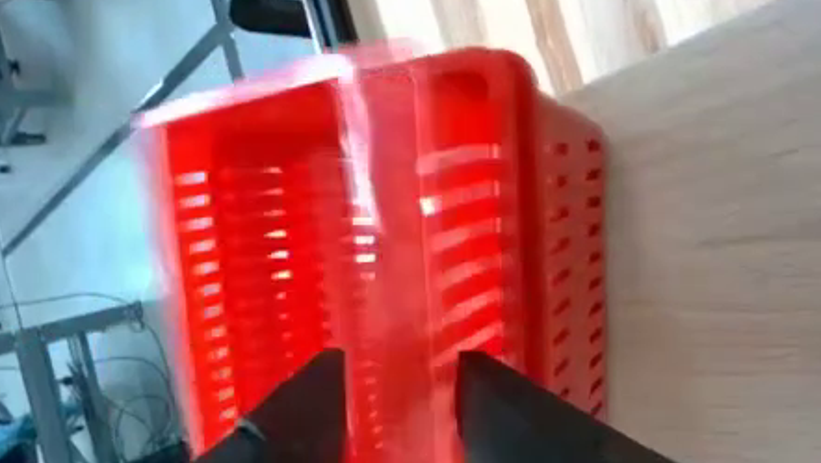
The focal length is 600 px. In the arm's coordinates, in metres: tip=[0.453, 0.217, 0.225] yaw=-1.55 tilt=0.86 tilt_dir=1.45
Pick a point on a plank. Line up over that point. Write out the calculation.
Plank: pixel (775, 123)
Going straight down, the gripper lands at: (639, 292)
Error right in the picture ≈ 0.028 m
Error up in the picture ≈ 0.045 m
Picture right, in the arm's axes = (cos(yaw), sin(yaw)) = (cos(-1.55), sin(-1.55)) = (0.021, -1.000)
Picture up, in the arm's axes = (-sin(yaw), cos(yaw)) = (1.000, 0.021)
Move = error right × picture right + error up × picture up = 0.028 × (0.021, -1.000) + 0.045 × (1.000, 0.021) = (0.046, -0.027) m
Target = tip + move = (0.453, 0.217) + (0.046, -0.027) = (0.499, 0.190) m
Distance to move = √(0.046² + (-0.027)²) = 0.053 m
Lined up to begin with (within 0.02 m)? 0.053 ≥ 0.02, so no
